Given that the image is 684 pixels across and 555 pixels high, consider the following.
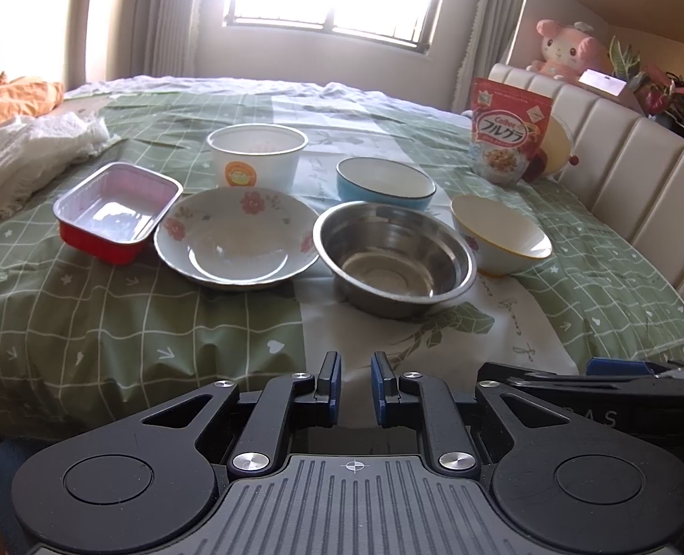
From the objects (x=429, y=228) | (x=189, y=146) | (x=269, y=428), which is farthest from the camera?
(x=189, y=146)

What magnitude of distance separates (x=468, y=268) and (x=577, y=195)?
32.40 inches

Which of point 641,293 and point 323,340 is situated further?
point 641,293

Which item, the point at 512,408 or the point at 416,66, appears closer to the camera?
the point at 512,408

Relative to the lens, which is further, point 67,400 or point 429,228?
point 429,228

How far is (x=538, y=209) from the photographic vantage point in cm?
68.2

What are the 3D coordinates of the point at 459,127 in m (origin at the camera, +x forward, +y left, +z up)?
(1.201, -0.447, 0.575)

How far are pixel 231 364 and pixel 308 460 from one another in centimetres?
22.1

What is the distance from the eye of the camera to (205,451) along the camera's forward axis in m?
0.068

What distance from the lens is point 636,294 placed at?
0.488 metres

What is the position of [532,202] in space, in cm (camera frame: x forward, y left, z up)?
(71.6, -43.9, 17.5)

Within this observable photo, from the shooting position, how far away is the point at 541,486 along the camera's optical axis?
0.047m

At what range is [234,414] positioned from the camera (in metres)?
0.089

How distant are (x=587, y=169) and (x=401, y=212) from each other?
0.827 metres

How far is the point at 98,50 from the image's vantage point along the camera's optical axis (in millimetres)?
1237

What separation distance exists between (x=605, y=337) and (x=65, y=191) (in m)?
0.837

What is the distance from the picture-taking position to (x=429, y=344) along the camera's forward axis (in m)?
0.305

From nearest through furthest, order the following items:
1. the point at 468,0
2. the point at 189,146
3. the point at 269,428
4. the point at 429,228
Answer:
the point at 269,428 → the point at 429,228 → the point at 189,146 → the point at 468,0

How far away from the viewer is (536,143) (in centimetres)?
69.6

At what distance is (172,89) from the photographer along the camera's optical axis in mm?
1071

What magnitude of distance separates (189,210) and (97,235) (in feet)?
0.445

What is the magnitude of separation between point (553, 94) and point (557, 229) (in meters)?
0.746

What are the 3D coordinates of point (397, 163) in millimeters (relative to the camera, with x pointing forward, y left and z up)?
(528, -87, 179)
